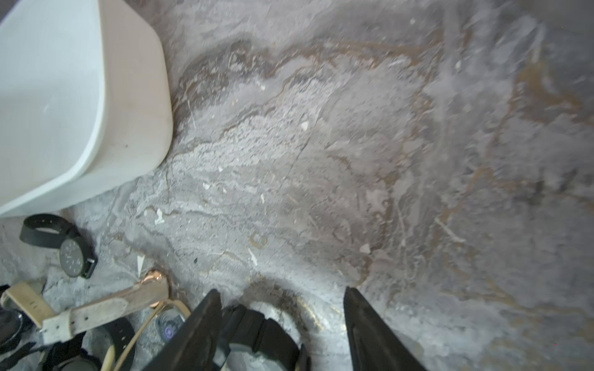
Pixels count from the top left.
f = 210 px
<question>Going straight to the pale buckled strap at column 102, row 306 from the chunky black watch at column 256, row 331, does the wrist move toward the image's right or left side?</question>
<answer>Left.</answer>
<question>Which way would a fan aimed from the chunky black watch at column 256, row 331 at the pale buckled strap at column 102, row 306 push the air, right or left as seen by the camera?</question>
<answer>Left.</answer>
